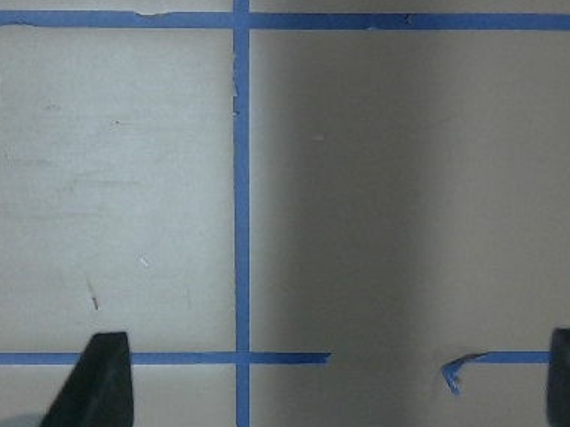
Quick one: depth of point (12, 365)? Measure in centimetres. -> approx. 50.0 cm
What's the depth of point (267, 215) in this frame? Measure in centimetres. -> approx. 46.0 cm
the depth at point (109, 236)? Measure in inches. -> approx. 18.2 in
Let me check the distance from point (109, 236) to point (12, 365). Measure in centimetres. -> approx. 12.6 cm
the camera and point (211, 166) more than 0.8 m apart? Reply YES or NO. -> NO
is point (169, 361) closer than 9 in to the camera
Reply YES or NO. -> NO
